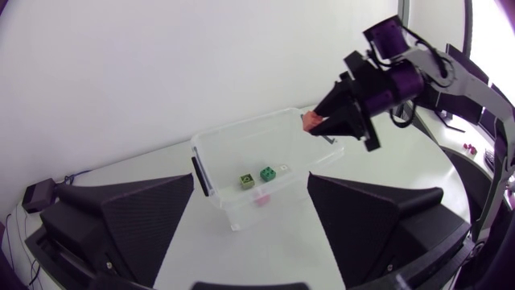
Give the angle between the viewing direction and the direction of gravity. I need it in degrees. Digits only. 50
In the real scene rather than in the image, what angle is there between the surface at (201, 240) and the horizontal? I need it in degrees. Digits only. 0
